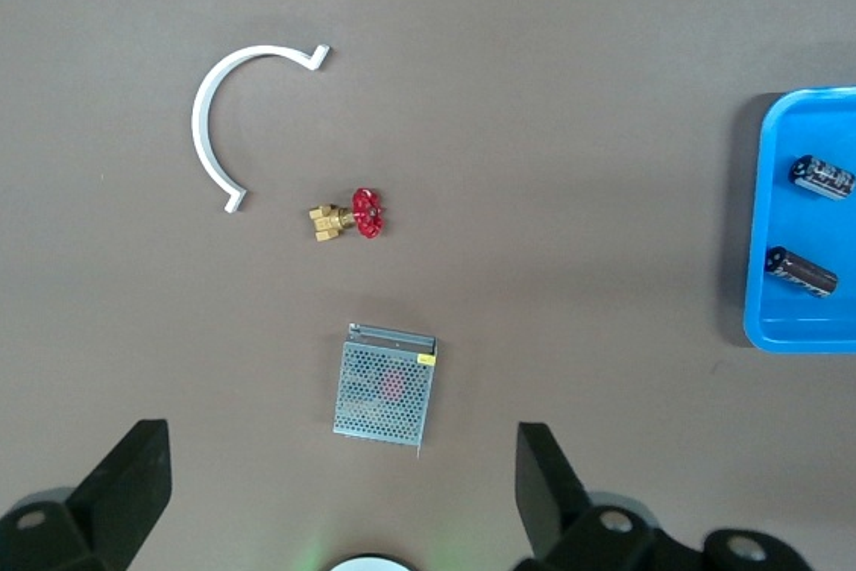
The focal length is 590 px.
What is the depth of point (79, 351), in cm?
69.8
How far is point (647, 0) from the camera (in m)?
0.568
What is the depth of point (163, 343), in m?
0.688
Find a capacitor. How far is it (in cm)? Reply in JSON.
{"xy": [788, 264], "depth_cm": 57.7}
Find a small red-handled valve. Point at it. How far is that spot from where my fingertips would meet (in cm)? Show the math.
Where the fingertips would meet: pixel (342, 455), depth ≈ 16.4 cm
Small red-handled valve: pixel (330, 217), depth ≈ 61.5 cm
Forward = object depth − fingertip depth = 61.5 − 16.4 = 45.1 cm
Right of the fingertips ≈ -4.1 cm
Down from the fingertips ≈ -7.8 cm
Distance = √(forward² + right² + down²) = √(45.1² + (-4.1)² + (-7.8)²) = 46.0 cm
